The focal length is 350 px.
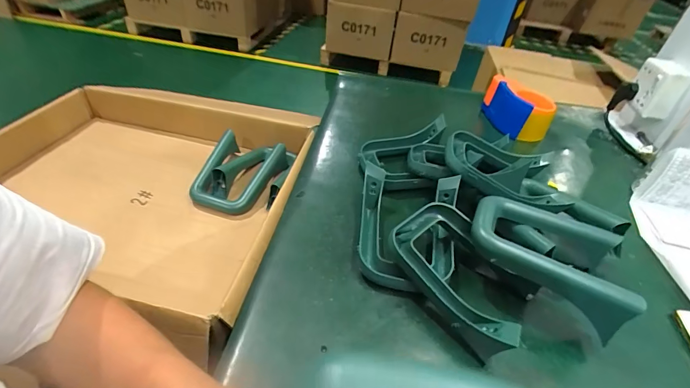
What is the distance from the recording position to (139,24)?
92.81 inches

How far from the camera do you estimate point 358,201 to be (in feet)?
1.634

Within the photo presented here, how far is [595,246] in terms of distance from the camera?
1.307ft

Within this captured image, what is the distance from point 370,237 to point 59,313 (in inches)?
12.20

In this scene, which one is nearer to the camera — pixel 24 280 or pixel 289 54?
pixel 24 280

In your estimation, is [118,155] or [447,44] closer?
[118,155]

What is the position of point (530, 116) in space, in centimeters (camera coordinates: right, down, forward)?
(33.8, -14.1, 63.5)

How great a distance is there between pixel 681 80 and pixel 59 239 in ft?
3.042

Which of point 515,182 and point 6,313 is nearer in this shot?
point 6,313

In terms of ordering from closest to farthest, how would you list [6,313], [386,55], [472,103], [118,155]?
1. [6,313]
2. [118,155]
3. [472,103]
4. [386,55]

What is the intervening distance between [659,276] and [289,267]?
0.456 m

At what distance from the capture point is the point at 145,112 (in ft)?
2.260

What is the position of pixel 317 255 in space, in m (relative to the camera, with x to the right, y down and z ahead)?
(-0.034, 0.075, 0.426)

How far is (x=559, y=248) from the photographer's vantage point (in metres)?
0.416

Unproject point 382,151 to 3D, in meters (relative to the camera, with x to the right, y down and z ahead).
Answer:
(0.062, -0.070, 0.577)

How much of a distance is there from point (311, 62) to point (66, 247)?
8.668 feet

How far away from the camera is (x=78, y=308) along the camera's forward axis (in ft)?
0.939

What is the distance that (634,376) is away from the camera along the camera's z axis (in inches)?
13.49

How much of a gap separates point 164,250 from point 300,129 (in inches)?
11.98

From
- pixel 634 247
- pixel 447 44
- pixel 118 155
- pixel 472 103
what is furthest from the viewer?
pixel 447 44

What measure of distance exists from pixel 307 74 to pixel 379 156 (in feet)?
6.671

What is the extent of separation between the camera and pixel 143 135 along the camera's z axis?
0.696 meters

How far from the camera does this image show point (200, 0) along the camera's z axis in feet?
7.391
